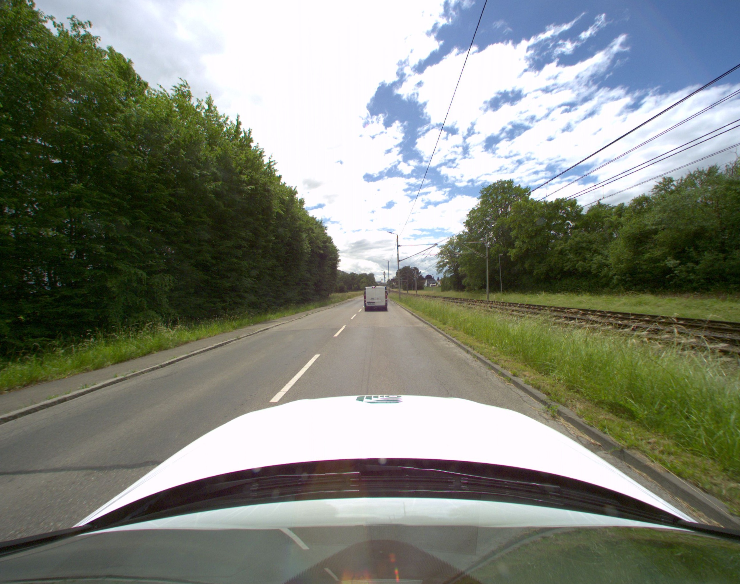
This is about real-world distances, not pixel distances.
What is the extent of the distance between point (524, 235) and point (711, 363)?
114 feet

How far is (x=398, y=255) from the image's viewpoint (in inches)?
1410

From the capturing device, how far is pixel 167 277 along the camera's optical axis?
461 inches

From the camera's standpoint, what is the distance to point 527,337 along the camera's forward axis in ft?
18.0

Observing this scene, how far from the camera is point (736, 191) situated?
16403mm

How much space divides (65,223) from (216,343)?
220 inches

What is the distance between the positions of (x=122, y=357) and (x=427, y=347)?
26.7 ft

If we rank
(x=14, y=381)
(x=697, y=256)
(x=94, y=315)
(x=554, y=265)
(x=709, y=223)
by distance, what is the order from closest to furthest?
(x=14, y=381)
(x=94, y=315)
(x=709, y=223)
(x=697, y=256)
(x=554, y=265)

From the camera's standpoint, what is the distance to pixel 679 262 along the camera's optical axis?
20695 millimetres

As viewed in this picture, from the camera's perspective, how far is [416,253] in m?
36.4

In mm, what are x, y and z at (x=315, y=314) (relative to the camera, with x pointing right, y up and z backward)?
(-4232, -1705, -19585)

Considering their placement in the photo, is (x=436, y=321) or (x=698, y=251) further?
(x=698, y=251)

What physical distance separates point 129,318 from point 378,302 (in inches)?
560

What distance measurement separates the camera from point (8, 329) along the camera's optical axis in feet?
24.2

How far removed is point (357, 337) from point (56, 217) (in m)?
9.48

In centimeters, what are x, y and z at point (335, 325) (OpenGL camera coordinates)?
(-176, -155, -1224)

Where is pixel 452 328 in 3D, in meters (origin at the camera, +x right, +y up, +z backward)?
(2.79, -1.35, -9.95)

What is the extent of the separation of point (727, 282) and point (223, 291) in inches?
1280

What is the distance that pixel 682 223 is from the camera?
2048 cm

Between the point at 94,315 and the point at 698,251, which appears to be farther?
the point at 698,251

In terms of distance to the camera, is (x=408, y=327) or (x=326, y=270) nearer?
(x=408, y=327)

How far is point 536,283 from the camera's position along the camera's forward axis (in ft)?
118

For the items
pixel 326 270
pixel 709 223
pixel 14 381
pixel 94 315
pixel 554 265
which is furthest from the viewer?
pixel 326 270
